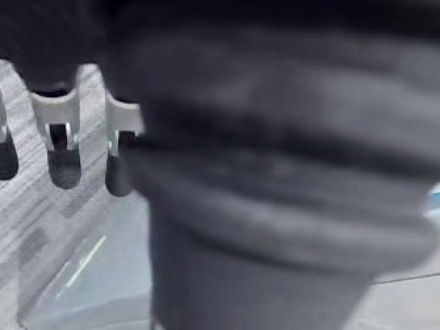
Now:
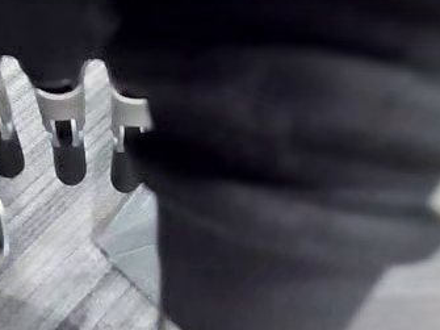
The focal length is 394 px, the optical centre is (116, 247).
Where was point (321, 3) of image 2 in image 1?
on the gripper
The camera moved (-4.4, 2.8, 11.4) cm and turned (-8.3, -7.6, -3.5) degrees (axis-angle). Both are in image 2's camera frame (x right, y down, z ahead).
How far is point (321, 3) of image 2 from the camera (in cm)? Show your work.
Match in image 1: it moves with the camera, so can't triangulate
Depth ≈ 6.7 cm
